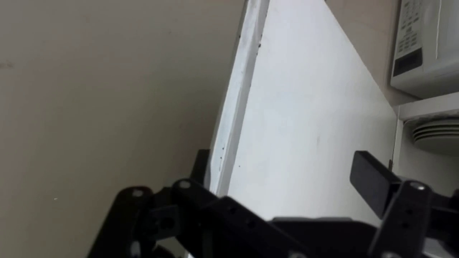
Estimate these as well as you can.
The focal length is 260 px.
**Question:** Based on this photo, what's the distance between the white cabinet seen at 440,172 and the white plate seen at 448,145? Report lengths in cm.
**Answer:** It's about 11.9 cm.

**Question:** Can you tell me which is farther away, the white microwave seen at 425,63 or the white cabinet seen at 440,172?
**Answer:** Probably the white cabinet.

